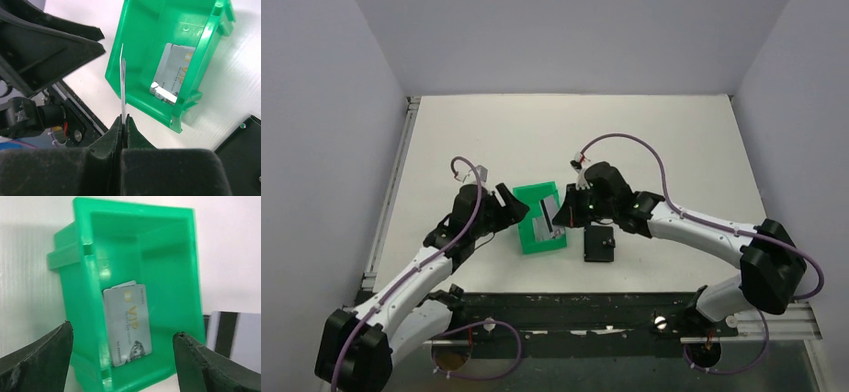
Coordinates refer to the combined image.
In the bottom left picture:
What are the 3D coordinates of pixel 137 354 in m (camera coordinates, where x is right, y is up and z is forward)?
(0.008, -0.072, 0.280)

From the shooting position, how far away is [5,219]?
203mm

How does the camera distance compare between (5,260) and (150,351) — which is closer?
(5,260)

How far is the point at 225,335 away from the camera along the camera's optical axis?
6.29 inches

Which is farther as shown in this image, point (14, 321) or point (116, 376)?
point (116, 376)

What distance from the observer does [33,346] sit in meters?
0.114

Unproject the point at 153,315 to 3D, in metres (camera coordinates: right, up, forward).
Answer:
(0.027, -0.025, 0.280)

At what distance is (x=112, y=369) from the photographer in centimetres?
25.7

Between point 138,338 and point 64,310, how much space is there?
3.83 inches

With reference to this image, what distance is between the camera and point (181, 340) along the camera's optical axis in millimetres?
136

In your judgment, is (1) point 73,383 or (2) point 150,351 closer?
(1) point 73,383

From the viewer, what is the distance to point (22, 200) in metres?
0.212

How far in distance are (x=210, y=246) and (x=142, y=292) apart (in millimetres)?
159

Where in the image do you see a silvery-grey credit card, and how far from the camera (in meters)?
[128,323], 0.275 meters

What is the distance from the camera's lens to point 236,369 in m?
0.083

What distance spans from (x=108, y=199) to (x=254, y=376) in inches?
9.30

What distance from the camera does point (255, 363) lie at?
164 mm

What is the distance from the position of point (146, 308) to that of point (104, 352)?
0.404 feet
